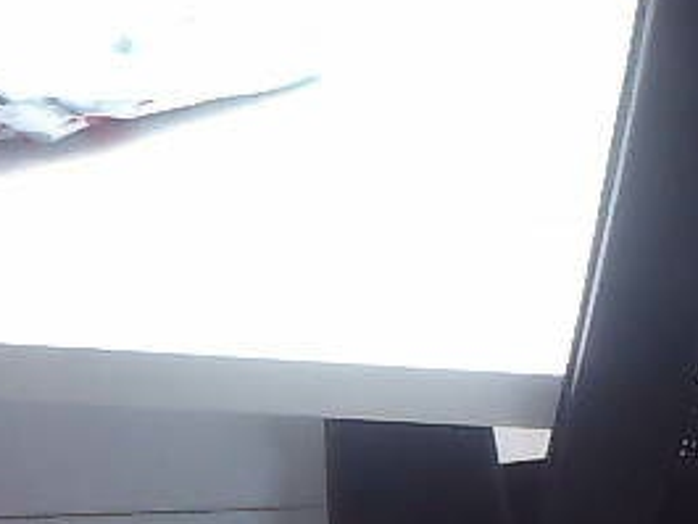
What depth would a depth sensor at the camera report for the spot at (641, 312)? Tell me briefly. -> About 33.4 cm from the camera.
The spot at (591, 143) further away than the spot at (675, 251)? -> yes
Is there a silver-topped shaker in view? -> no
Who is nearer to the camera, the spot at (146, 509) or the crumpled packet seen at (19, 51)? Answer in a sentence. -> The crumpled packet seen at (19, 51) is the nearer one.
